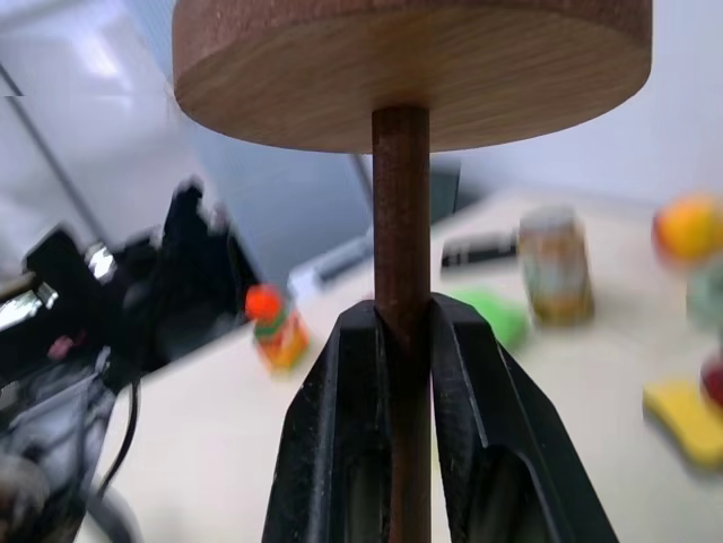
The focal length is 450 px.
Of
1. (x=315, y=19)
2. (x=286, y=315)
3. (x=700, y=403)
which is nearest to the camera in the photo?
(x=315, y=19)

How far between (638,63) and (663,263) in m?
0.539

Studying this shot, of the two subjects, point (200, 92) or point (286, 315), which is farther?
point (286, 315)

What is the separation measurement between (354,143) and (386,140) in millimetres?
35

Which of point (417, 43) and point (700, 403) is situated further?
point (700, 403)

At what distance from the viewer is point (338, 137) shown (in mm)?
121

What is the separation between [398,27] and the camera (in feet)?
0.197

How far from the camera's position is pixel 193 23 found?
70 mm

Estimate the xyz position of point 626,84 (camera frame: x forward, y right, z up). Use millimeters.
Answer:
(87, 54, 37)

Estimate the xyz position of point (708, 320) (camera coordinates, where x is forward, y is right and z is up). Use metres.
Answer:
(0.420, 0.337, -0.046)

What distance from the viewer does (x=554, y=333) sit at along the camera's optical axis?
477 millimetres

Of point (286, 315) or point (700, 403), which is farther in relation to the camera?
point (286, 315)

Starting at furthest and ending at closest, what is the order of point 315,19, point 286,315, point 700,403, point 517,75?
point 286,315
point 700,403
point 517,75
point 315,19

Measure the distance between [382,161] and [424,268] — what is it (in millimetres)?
24

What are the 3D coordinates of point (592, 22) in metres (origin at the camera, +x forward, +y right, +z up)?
(0.061, 0.033, 0.035)

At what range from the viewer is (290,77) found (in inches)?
3.06

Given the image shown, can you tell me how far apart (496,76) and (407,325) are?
0.050 metres

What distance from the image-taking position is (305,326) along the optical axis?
690 mm

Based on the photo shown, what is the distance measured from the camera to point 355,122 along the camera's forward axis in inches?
4.18

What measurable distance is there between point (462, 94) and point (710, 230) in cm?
52.4

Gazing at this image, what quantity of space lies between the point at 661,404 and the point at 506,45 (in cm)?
36.2

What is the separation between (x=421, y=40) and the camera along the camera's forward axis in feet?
0.211

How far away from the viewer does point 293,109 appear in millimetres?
95
